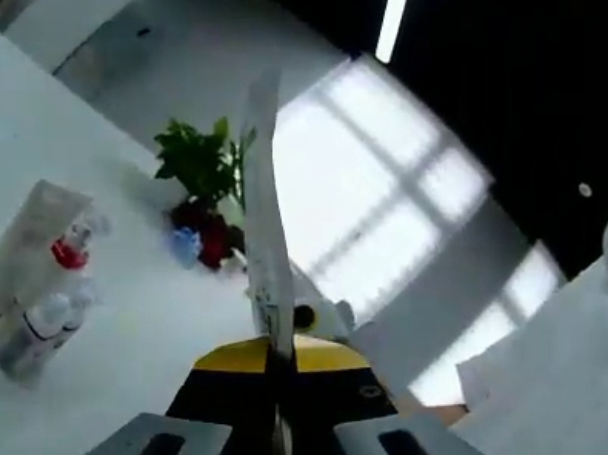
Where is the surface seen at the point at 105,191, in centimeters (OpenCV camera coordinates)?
(-50.4, -8.5, 71.6)

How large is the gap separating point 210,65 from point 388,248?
217.0 cm

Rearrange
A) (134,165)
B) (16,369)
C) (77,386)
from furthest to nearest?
(134,165)
(77,386)
(16,369)

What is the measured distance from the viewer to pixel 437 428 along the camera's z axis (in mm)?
57

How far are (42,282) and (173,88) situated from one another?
9.059 ft

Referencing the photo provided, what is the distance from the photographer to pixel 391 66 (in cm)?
265.6

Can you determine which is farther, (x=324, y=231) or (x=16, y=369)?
(x=324, y=231)

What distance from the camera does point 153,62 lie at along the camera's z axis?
2494mm

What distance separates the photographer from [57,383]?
235 millimetres

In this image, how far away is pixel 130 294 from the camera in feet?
1.677

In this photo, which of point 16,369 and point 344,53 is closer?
point 16,369

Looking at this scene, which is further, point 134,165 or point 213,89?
point 213,89

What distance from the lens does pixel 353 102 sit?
2598mm

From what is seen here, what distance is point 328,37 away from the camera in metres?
2.650

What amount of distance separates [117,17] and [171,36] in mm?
779

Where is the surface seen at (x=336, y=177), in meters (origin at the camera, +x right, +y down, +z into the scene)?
(0.255, -0.386, 2.514)

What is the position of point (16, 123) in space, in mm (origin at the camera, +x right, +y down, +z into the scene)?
(-582, -200, 443)

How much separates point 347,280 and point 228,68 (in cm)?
203.7

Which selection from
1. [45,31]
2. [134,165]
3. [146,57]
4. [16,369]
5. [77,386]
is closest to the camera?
[16,369]

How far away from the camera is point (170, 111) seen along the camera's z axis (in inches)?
97.80

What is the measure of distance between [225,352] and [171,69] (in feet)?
9.962

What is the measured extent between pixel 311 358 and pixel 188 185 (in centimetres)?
99.7

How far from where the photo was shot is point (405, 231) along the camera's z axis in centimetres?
249.0
